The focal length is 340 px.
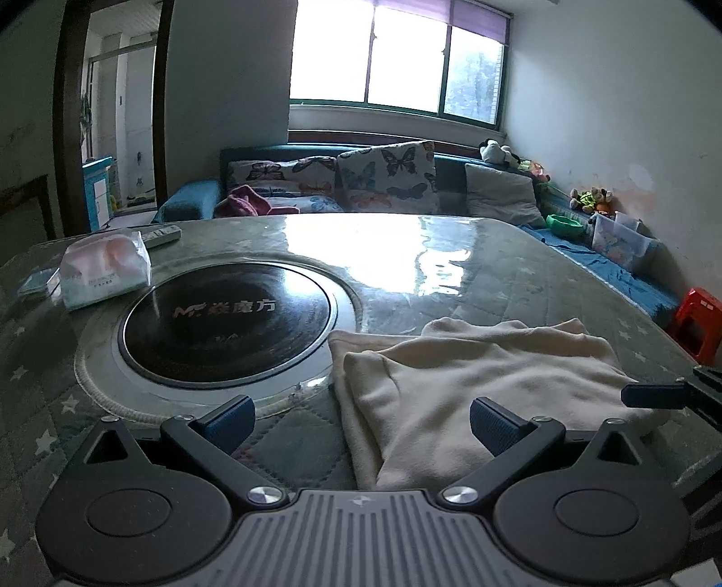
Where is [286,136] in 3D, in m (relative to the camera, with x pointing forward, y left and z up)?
(1.803, 0.468, 1.106)

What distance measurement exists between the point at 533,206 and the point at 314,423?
2449mm

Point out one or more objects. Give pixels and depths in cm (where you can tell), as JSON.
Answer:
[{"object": "tissue pack", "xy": [106, 271], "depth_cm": 29.7}, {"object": "cream garment", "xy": [479, 384], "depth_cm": 23.8}, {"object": "red stool", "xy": [697, 323]}, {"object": "remote", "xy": [160, 235], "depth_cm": 46.4}, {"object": "round black cooktop", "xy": [226, 321], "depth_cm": 31.7}, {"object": "table", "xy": [451, 280], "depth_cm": 43.3}]

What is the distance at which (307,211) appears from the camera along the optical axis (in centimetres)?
158.7

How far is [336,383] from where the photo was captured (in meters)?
0.241

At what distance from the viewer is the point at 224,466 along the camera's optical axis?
2.73 inches

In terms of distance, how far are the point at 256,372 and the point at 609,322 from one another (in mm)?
450

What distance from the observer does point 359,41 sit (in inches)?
82.47

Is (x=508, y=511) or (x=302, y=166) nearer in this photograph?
(x=508, y=511)

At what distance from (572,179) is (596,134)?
458 millimetres

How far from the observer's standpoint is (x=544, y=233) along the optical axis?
1.911 m

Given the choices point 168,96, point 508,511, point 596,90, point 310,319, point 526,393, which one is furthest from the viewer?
point 596,90

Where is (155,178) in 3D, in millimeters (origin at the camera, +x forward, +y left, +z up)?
(1680, 1303, 874)

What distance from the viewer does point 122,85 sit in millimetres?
2536

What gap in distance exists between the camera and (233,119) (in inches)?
64.16

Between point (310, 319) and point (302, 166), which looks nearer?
point (310, 319)

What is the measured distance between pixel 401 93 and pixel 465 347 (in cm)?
296.8

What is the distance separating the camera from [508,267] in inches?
19.50
